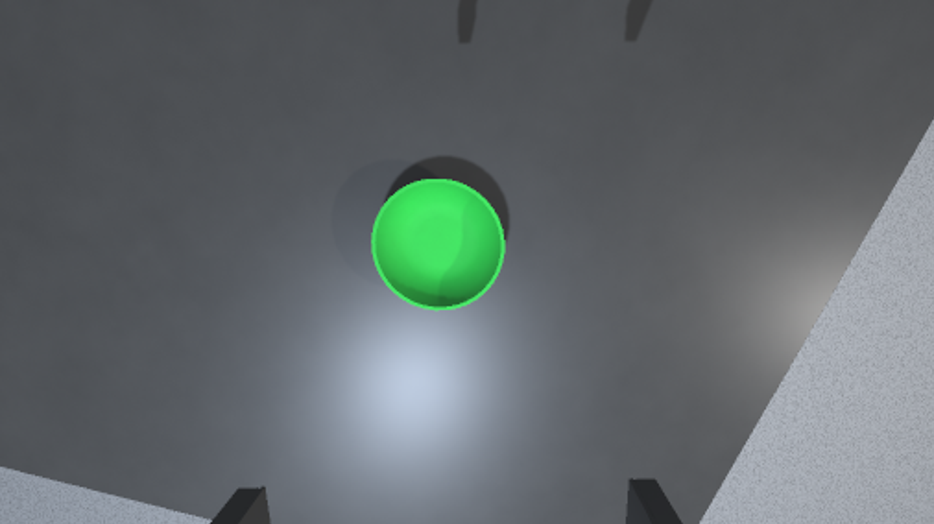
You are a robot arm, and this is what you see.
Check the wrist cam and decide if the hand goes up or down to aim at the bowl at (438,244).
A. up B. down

A. up

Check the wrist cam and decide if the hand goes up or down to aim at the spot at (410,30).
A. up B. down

A. up

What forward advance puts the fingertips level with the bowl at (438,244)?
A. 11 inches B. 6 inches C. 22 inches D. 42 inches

A. 11 inches

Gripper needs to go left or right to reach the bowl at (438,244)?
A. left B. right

A. left

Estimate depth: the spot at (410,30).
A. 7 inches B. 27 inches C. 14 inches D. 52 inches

C. 14 inches

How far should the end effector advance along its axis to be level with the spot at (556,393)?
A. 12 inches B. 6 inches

A. 12 inches

